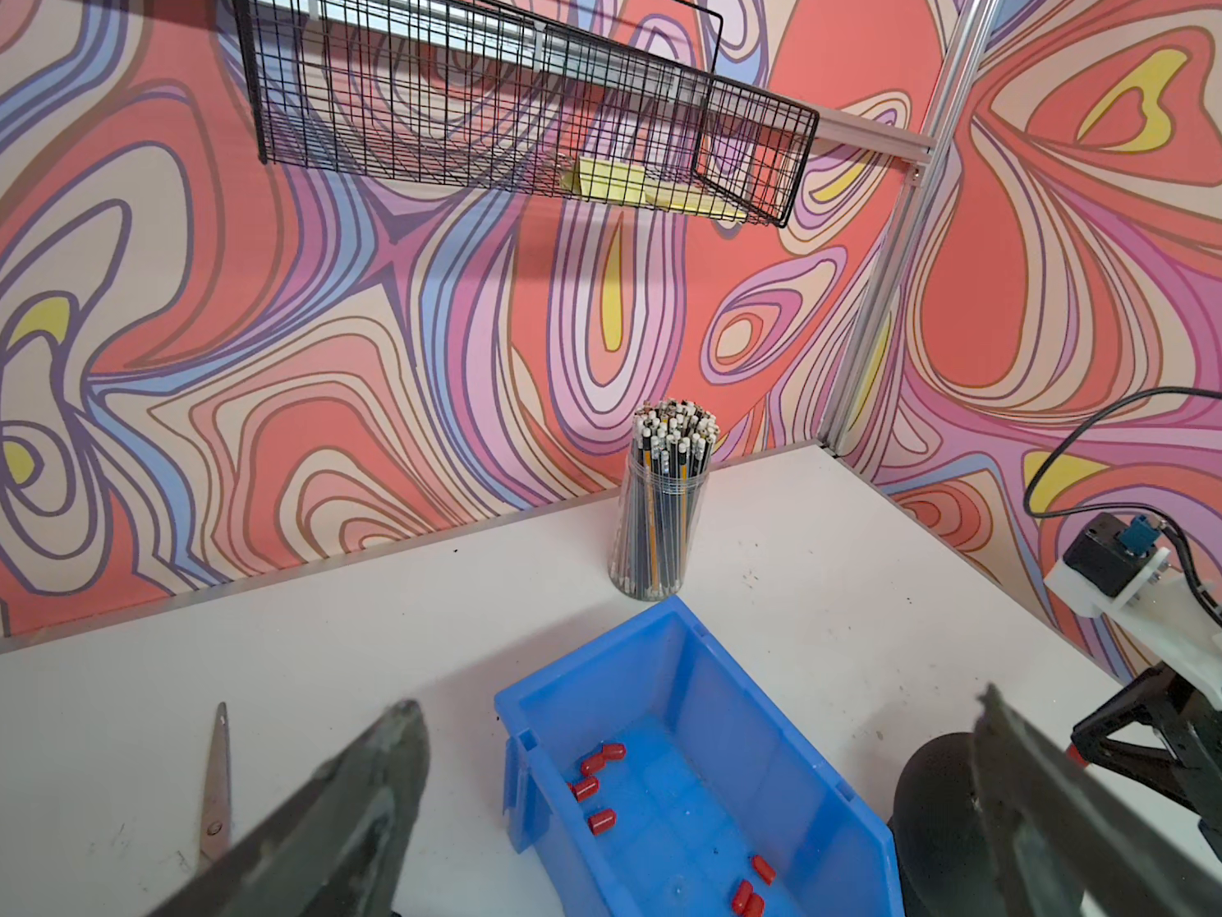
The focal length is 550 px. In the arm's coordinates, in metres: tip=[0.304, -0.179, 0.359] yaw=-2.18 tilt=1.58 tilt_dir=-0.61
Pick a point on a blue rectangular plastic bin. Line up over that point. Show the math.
Blue rectangular plastic bin: at (719, 789)
Going straight down, the gripper lands: below the picture
Offset right in the picture ≈ 0.095 m
Offset up in the picture ≈ 0.200 m
Picture right, in the arm's axes = (cos(yaw), sin(yaw)) = (cos(-2.18), sin(-2.18)) = (-0.572, -0.820)
Picture up, in the arm's axes = (-sin(yaw), cos(yaw)) = (0.820, -0.572)
Move = offset right * picture right + offset up * picture up = 0.095 * (-0.572, -0.820) + 0.200 * (0.820, -0.572) = (0.110, -0.192) m
Target = tip + move = (0.304, -0.179) + (0.110, -0.192) = (0.414, -0.371) m
Length of the move = sqrt(0.110^2 + (-0.192)^2) = 0.221 m
Lined up already (within 0.02 m)? 0.221 >= 0.02, so no
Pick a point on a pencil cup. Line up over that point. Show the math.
Pencil cup: at (659, 501)
Going straight down, the gripper lands: below the picture
Offset right in the picture ≈ 0.016 m
Offset up in the picture ≈ 0.371 m
Picture right, in the arm's axes = (cos(yaw), sin(yaw)) = (cos(-2.18), sin(-2.18)) = (-0.572, -0.820)
Picture up, in the arm's axes = (-sin(yaw), cos(yaw)) = (0.820, -0.572)
Move = offset right * picture right + offset up * picture up = 0.016 * (-0.572, -0.820) + 0.371 * (0.820, -0.572) = (0.295, -0.225) m
Target = tip + move = (0.304, -0.179) + (0.295, -0.225) = (0.599, -0.404) m
Length of the move = sqrt(0.295^2 + (-0.225)^2) = 0.371 m
Lined up already (within 0.02 m)? 0.371 >= 0.02, so no
